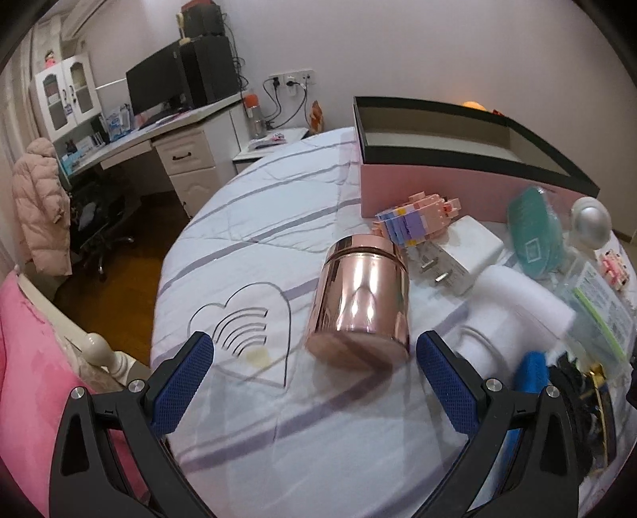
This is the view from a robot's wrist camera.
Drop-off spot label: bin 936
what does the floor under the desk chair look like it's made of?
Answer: It looks like brown wood.
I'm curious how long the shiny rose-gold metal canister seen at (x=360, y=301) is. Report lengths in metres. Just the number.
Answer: 0.066
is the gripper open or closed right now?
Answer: It's open.
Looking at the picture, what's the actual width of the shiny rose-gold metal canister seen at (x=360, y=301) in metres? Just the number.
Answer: 0.042
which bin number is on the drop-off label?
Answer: The drop-off label says bin 936.
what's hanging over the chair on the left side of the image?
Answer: It's a light pink puffy jacket.
